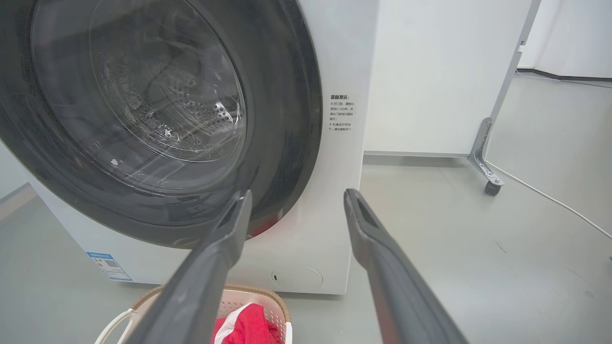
**Question:** Is the distance from the camera to the surface at <251, 24> smaller than the distance from the camera to the surface at <213, 111>? (yes/no)
**Answer:** yes

**Question:** Depth of the surface at <364, 92> from the viewer? Answer in mm. Answer in a sentence.
**Answer:** The surface at <364, 92> sits 300 mm from the camera.

**Question:** Depth to the surface at <372, 323>, please. Answer in mm. Answer in a sentence.
**Answer:** The estimated depth of the surface at <372, 323> from the camera is 530 mm.

